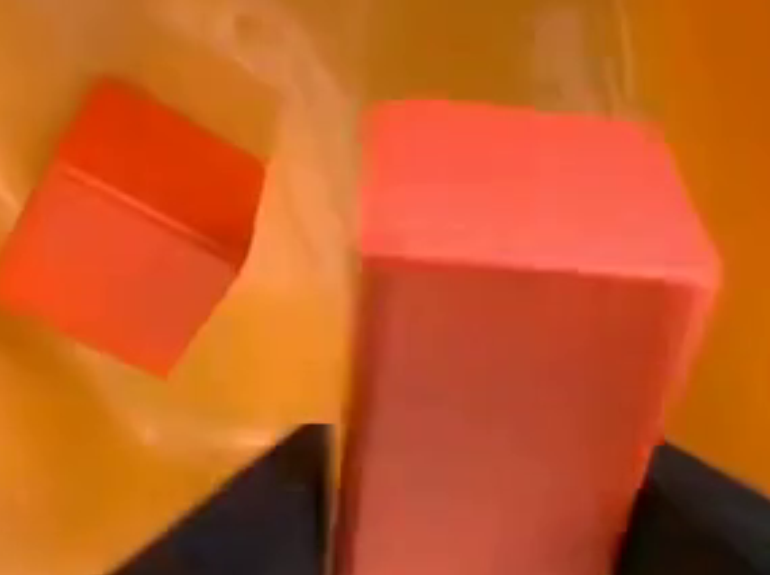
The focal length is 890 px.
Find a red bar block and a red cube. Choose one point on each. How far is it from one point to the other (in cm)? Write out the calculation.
Red bar block: pixel (501, 419), depth ≈ 8.0 cm
Red cube: pixel (128, 225), depth ≈ 13.5 cm
Offset in the image plane ≈ 5.6 cm
Depth offset = 13.5 − 8.0 = 5.5 cm
Distance = √(offset in the image plane² + depth offset²) = √(5.6² + 5.5²) = 7.8 cm
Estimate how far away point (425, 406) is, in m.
0.08
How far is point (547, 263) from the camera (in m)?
0.07
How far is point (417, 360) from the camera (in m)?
0.08
